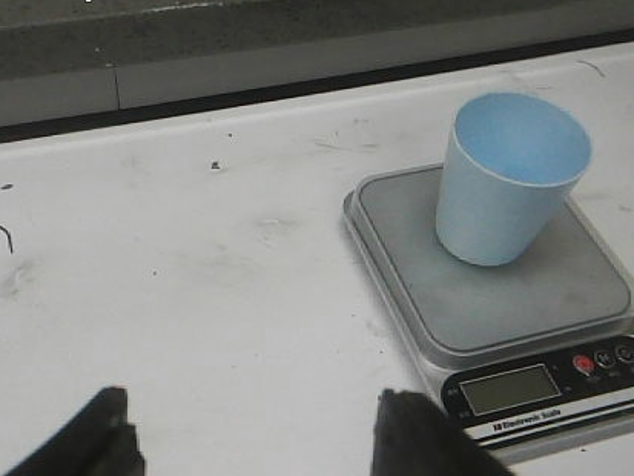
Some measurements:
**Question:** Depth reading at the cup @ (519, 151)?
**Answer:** 17.5 inches

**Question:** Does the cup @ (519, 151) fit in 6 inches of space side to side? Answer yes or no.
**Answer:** yes

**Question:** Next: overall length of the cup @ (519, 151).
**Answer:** 3.9 inches

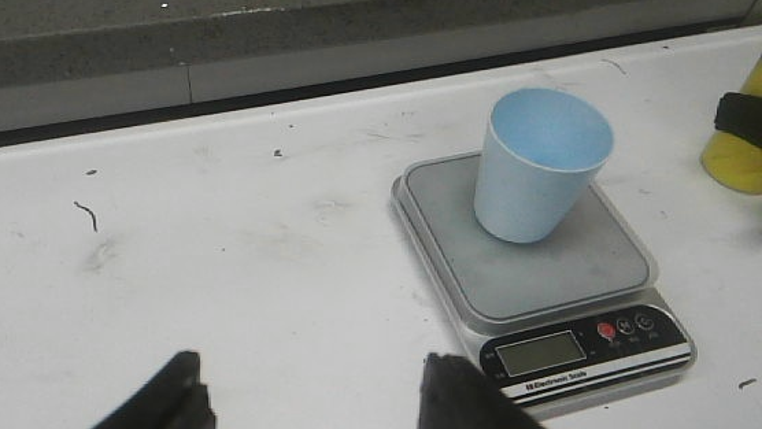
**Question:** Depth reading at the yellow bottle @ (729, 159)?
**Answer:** 21.4 inches

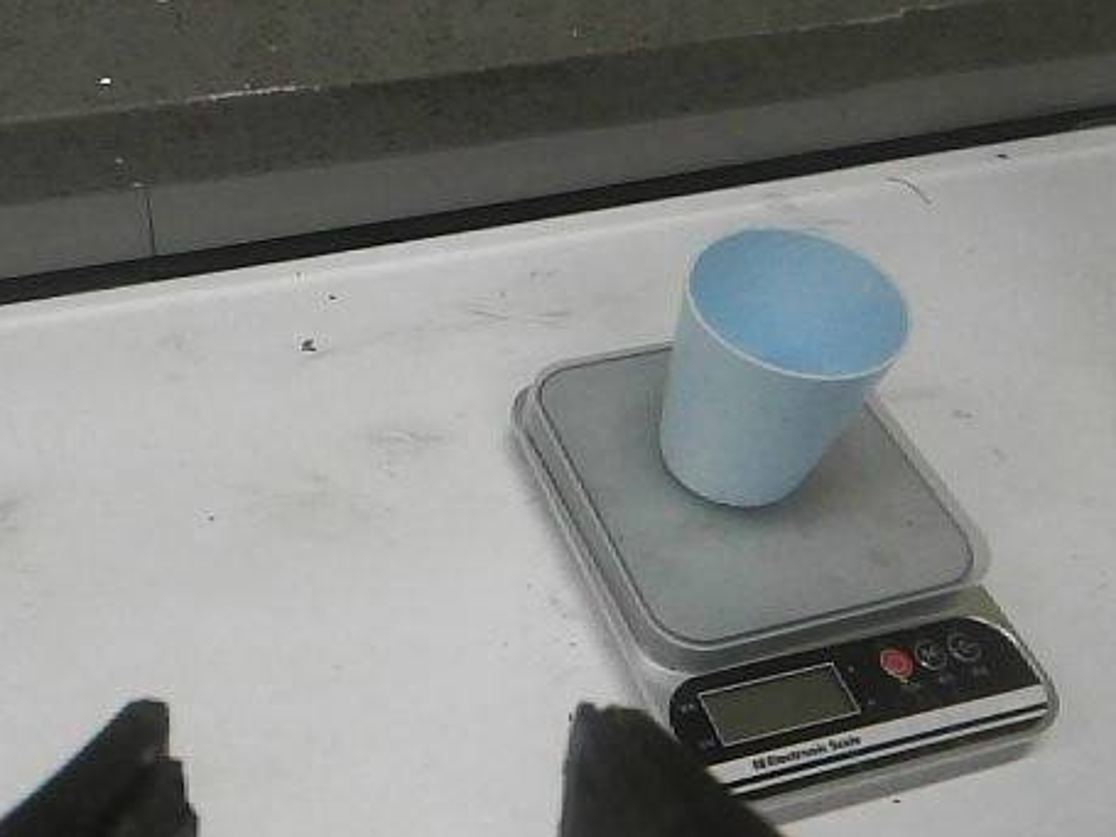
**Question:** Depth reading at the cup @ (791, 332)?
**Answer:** 17.6 inches

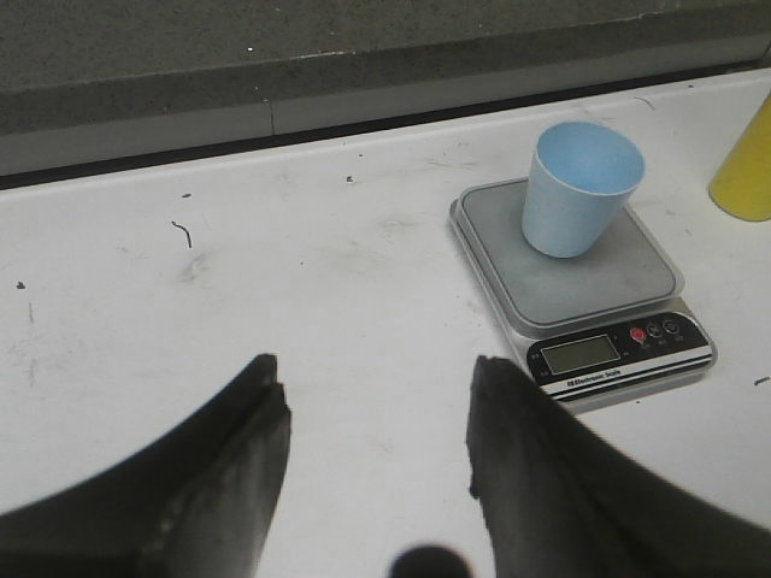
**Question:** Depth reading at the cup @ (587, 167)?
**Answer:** 17.6 inches

